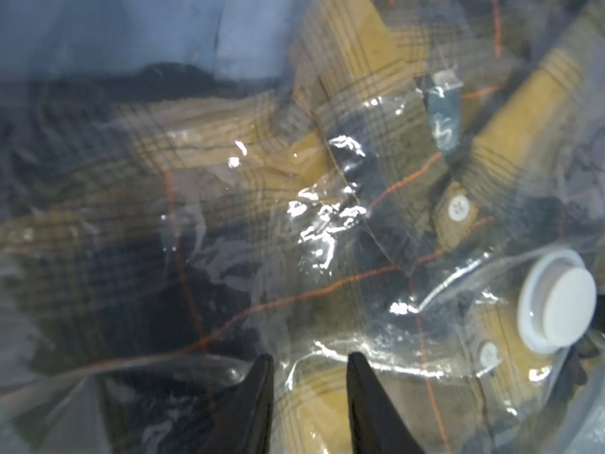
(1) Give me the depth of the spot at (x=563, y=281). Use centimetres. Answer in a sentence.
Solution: In camera coordinates, the spot at (x=563, y=281) has a depth of 12.7 centimetres.
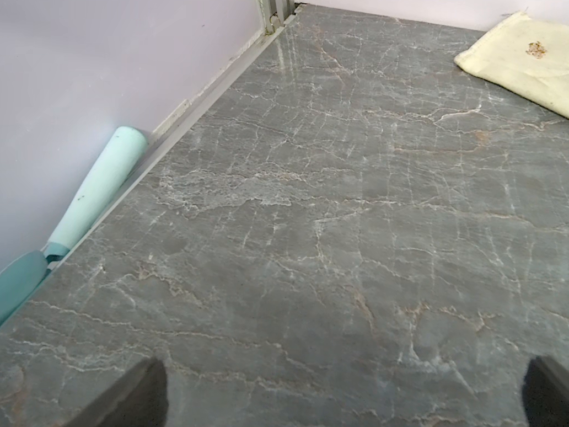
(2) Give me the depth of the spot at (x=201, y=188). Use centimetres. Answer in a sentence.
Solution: In camera coordinates, the spot at (x=201, y=188) has a depth of 27.4 centimetres.
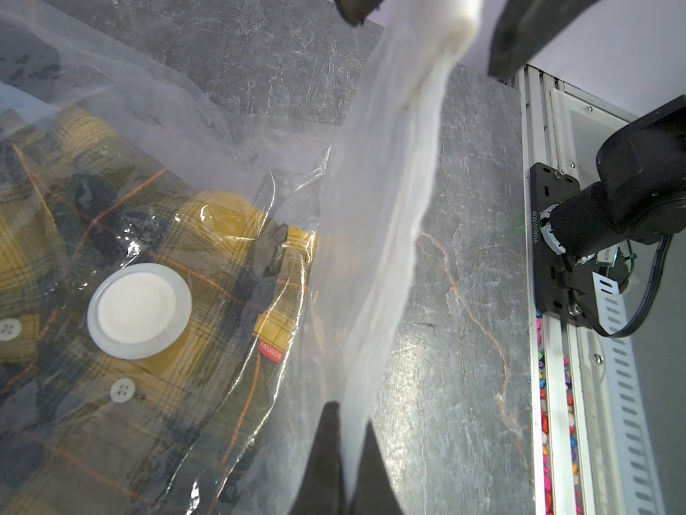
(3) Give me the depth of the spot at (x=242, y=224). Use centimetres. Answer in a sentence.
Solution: In camera coordinates, the spot at (x=242, y=224) has a depth of 24.1 centimetres.
